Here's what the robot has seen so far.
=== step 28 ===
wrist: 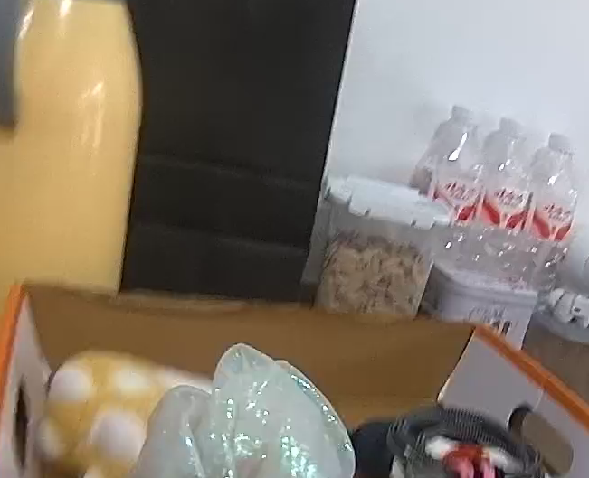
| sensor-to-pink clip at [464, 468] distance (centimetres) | 30.0 |
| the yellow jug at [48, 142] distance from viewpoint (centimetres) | 42.5 |
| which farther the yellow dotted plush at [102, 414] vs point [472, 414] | point [472, 414] |
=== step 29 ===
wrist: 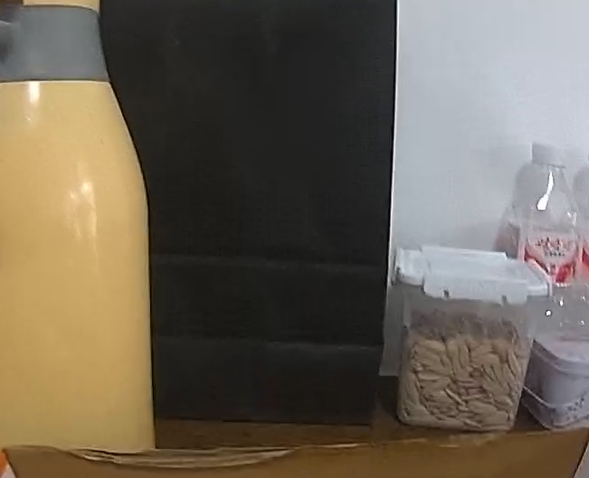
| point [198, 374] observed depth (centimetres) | 50.3 |
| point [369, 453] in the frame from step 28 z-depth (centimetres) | 36.8 |
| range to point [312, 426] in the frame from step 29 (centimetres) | 50.7 |
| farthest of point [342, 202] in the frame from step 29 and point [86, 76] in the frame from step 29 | point [342, 202] in the frame from step 29 |
